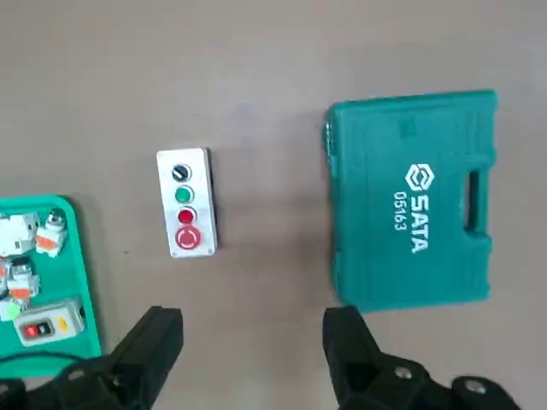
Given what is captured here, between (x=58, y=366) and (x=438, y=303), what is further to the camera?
(x=58, y=366)

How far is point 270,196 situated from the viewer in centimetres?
58.0

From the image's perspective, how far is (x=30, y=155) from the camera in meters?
0.556

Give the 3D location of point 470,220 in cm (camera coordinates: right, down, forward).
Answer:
(33.2, 2.1, 56.1)

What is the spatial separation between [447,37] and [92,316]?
2.555 feet

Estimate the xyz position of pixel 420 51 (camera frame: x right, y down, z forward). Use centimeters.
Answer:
(23.8, -25.9, 54.0)

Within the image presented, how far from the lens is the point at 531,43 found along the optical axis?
0.542m

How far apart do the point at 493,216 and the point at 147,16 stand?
685mm

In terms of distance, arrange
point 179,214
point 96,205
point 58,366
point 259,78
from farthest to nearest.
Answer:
point 58,366 > point 96,205 > point 259,78 > point 179,214

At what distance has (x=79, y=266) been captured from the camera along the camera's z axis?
57.2 centimetres

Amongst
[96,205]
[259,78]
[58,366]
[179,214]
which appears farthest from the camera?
[58,366]

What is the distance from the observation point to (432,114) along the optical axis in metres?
0.490

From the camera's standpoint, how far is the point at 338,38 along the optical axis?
53.3 centimetres

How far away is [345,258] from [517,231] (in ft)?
1.130

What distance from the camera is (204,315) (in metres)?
0.623

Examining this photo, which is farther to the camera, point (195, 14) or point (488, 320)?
point (488, 320)

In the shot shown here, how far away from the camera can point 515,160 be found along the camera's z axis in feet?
1.900

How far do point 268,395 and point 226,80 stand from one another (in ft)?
1.978

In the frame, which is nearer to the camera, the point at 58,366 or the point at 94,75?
the point at 94,75

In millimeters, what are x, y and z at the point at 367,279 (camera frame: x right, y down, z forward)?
(148, 116, 538)

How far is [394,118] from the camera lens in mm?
490

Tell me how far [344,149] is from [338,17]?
0.219 metres

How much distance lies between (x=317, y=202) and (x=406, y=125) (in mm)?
191
